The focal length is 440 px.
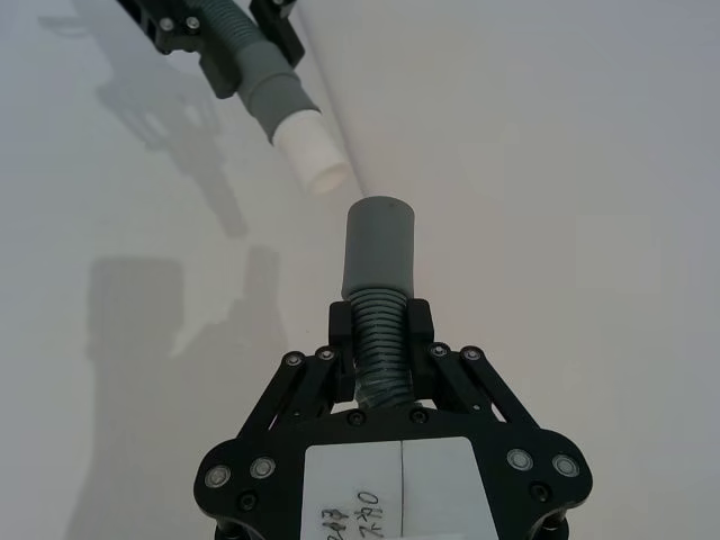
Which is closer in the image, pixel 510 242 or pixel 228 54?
pixel 228 54

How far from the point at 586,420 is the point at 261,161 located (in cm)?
35.2

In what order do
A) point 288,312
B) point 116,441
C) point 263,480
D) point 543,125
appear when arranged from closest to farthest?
1. point 263,480
2. point 116,441
3. point 288,312
4. point 543,125

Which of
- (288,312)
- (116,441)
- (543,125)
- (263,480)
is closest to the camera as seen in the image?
(263,480)

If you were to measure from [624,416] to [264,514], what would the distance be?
376 mm

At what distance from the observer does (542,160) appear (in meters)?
0.421

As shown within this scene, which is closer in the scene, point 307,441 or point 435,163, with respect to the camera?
point 307,441

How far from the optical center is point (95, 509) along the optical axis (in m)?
0.215

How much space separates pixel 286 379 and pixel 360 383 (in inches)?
1.08

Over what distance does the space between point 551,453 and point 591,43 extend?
45.6cm

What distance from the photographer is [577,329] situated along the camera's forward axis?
0.390 metres

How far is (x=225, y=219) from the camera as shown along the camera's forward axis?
32.3 centimetres

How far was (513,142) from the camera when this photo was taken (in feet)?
1.409

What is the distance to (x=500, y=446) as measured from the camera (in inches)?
4.21

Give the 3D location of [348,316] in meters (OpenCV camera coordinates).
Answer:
(-0.005, 0.017, 0.158)

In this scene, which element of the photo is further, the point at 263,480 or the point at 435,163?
the point at 435,163

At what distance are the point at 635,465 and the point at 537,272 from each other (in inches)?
6.99

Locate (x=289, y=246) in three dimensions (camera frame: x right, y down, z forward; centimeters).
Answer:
(-5.6, -1.8, 34.5)

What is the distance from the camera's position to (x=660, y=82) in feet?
1.351

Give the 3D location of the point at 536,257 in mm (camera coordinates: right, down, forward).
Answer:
(160, -12, 406)

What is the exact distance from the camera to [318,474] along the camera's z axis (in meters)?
0.100

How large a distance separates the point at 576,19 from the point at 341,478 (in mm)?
500

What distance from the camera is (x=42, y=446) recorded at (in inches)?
8.41
